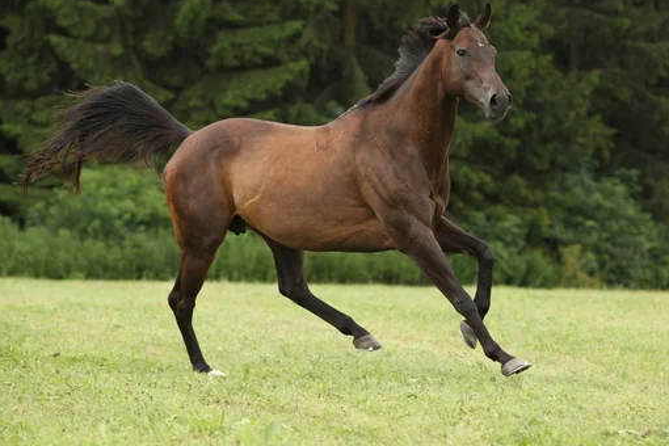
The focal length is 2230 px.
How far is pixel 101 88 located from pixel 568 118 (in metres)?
36.8

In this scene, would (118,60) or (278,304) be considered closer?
(278,304)

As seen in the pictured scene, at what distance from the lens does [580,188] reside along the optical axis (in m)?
55.4

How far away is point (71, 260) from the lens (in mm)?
41476

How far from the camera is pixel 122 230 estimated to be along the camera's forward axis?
148 ft

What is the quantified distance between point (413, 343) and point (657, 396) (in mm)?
7602

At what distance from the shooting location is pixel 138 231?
45311mm

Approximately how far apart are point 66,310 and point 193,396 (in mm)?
13177

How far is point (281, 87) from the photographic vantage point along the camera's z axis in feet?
164

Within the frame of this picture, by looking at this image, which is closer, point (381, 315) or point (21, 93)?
point (381, 315)

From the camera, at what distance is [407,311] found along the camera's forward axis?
1134 inches

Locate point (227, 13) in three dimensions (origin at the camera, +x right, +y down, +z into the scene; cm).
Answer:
(-245, -480, 5128)

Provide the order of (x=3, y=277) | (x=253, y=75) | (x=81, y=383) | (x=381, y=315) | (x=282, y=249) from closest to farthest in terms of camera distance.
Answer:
(x=81, y=383) → (x=282, y=249) → (x=381, y=315) → (x=3, y=277) → (x=253, y=75)

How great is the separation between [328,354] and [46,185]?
115 feet

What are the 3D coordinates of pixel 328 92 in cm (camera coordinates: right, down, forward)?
(-14, -317, 5421)

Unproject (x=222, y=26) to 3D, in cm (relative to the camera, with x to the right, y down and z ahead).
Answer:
(-272, -476, 5429)

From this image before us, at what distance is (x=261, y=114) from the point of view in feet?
164

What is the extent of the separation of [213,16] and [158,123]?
33.1 m

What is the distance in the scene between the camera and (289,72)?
1984 inches

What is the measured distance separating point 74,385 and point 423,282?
31.9 metres

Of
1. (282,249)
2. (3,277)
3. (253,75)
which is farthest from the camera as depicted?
(253,75)

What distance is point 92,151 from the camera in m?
19.2

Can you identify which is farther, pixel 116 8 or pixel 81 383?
pixel 116 8
